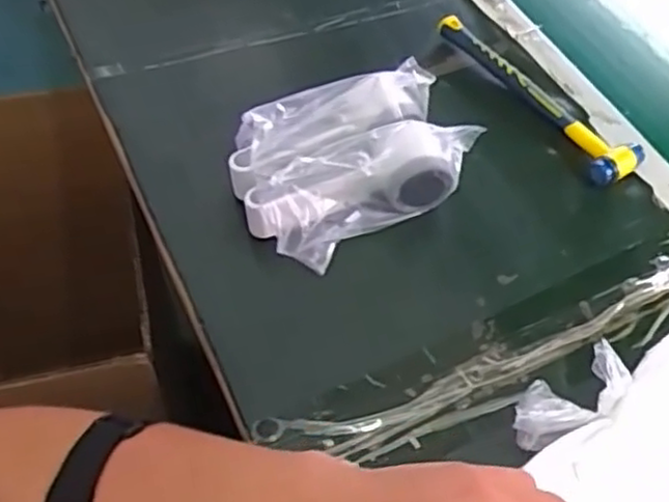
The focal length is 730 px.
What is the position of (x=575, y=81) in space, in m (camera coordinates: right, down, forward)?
(0.245, -0.173, 0.721)

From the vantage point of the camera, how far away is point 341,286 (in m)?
0.568

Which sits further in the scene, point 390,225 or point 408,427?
point 390,225

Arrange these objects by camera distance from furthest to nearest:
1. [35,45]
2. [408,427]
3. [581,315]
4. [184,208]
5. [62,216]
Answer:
[35,45], [62,216], [184,208], [581,315], [408,427]

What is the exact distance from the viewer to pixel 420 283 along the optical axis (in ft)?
1.872

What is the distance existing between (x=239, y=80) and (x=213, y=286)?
219mm

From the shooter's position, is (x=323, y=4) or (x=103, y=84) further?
(x=323, y=4)

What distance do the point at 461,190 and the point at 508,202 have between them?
0.141 ft

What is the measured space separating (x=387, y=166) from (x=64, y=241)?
581 millimetres

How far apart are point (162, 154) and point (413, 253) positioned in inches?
9.04

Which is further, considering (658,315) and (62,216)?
(62,216)

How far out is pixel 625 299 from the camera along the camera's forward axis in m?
0.558

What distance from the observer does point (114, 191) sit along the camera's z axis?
3.186 ft

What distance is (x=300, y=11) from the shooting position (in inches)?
29.56

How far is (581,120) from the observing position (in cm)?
66.2

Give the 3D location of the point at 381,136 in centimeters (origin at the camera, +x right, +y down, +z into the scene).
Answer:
(3.7, -9.0, 57.3)

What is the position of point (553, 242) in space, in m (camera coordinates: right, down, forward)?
(0.182, -0.007, 0.592)

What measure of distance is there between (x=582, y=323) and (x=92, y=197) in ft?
2.177

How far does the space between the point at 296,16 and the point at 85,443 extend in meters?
0.498

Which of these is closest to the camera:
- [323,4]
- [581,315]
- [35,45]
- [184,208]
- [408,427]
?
[408,427]

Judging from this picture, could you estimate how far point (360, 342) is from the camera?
0.537 m

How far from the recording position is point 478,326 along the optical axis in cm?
54.7

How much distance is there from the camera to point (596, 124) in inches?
26.73
